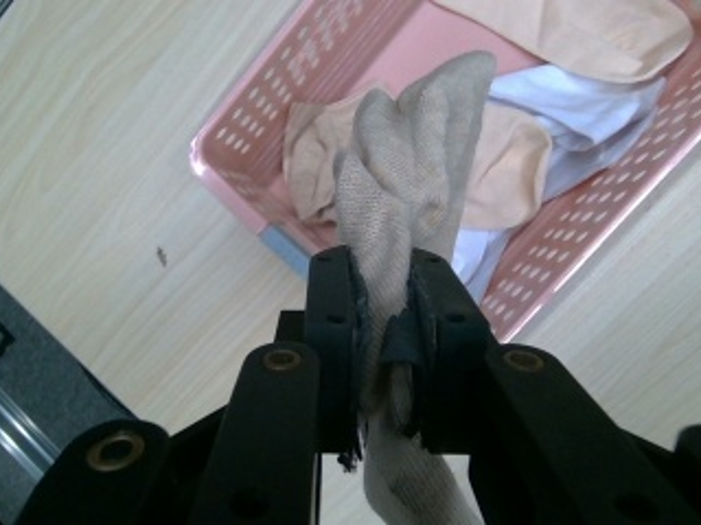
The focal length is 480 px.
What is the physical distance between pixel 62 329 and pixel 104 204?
0.351ft

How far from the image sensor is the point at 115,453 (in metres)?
0.057

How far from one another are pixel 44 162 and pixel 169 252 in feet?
0.403

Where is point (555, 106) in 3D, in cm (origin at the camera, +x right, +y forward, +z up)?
(12.9, 30.4, 9.9)

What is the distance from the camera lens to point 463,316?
0.261 feet

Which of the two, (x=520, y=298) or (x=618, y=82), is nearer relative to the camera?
(x=520, y=298)

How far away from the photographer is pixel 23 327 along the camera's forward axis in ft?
3.406

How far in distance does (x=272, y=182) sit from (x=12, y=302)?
3.277 ft

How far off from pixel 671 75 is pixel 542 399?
35.0cm

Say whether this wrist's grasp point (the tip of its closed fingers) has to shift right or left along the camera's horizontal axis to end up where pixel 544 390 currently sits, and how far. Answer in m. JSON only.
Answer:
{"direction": "right", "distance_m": 0.022}

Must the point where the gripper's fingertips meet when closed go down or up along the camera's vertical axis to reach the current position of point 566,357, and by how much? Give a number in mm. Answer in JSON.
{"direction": "down", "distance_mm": 61}

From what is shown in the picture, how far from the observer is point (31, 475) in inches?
41.88

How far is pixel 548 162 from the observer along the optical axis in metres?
0.305

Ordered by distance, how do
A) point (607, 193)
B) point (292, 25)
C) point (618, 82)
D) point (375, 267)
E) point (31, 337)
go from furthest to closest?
point (31, 337)
point (618, 82)
point (607, 193)
point (292, 25)
point (375, 267)

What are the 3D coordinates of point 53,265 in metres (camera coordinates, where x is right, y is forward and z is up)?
(-0.236, 0.368, -0.003)

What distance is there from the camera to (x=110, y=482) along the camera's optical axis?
0.052 meters

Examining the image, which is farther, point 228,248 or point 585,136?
point 228,248

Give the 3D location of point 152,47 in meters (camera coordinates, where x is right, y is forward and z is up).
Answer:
(-0.149, 0.350, 0.162)

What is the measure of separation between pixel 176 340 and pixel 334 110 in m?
0.211

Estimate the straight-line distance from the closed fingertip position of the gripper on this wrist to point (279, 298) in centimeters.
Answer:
25.2

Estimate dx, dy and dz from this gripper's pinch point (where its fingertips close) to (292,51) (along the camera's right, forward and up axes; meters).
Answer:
(-0.040, 0.169, 0.134)

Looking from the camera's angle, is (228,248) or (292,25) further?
(228,248)

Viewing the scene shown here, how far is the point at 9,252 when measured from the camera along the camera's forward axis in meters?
0.369

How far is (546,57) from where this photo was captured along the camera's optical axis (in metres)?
0.325

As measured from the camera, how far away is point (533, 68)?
1.069 ft

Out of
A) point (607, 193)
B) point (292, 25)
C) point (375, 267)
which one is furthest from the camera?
point (607, 193)

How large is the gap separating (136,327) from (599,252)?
349mm
